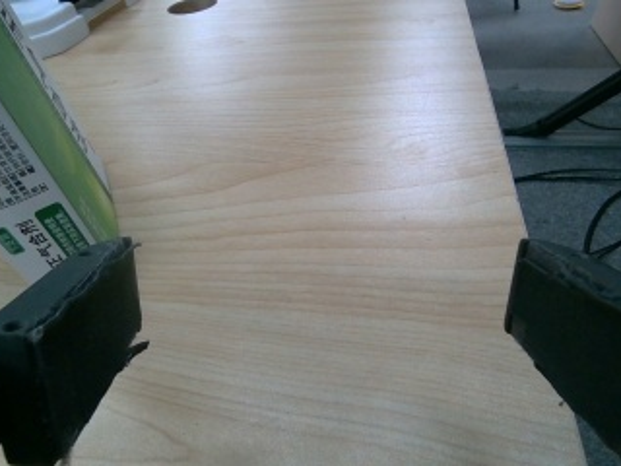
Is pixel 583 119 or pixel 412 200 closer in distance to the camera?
pixel 412 200

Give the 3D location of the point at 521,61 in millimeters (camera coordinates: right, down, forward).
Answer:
(815, -668, 1674)

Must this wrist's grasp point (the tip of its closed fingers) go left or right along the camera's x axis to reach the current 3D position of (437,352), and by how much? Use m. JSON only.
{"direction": "right", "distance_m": 0.036}

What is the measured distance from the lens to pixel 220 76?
0.286 m

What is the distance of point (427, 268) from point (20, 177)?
13.5cm

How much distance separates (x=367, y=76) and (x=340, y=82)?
18mm

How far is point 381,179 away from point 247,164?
67mm

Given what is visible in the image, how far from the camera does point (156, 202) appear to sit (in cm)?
19.5

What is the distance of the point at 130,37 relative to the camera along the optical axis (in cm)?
36.1

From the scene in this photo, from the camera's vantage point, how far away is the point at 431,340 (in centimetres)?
13.4

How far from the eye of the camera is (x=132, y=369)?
13.4cm

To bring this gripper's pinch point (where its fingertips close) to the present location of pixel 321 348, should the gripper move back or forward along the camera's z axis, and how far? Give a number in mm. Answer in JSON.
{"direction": "forward", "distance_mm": 22}

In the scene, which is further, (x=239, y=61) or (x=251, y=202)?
(x=239, y=61)

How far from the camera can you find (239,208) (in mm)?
187

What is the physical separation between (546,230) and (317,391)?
1.075 m

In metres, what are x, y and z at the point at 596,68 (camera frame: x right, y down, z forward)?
(1.036, -0.596, 1.577)

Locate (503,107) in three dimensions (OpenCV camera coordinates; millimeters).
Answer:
(644, -420, 1443)

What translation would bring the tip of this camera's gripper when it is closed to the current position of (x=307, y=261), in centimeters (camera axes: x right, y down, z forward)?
(-0.4, 0.4, 4.9)

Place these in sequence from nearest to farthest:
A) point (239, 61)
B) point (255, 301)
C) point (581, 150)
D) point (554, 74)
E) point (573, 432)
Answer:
1. point (573, 432)
2. point (255, 301)
3. point (239, 61)
4. point (581, 150)
5. point (554, 74)

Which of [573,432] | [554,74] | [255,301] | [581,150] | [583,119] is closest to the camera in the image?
[573,432]

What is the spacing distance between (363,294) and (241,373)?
49mm

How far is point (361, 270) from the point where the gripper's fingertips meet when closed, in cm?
4.7

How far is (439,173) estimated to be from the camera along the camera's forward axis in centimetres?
19.2

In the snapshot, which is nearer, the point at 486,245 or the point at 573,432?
the point at 573,432

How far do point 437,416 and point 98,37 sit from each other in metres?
0.407

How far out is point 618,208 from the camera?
3.494ft

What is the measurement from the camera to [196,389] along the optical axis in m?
0.128
